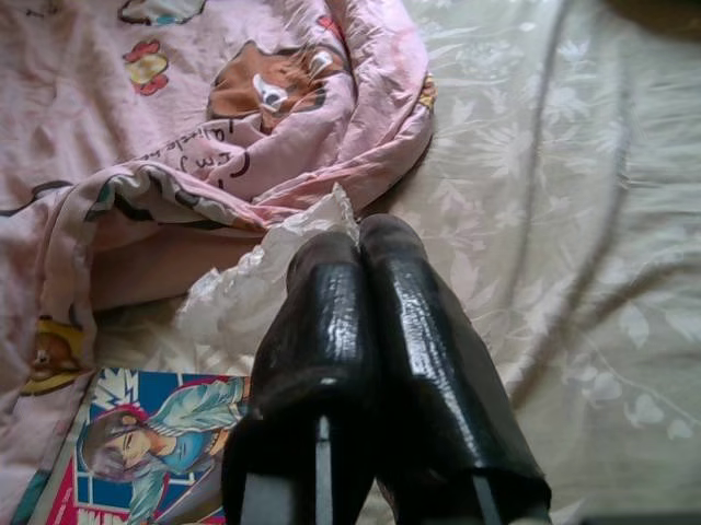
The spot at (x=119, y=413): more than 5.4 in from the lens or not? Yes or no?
yes
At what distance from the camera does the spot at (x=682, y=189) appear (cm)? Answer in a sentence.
Seen from the camera, the spot at (x=682, y=189) lies at a depth of 41.1 cm.
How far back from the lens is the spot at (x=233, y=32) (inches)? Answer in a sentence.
The range from the camera to the spot at (x=233, y=32) is 24.2 in.
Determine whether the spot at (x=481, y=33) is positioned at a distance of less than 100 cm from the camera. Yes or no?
yes
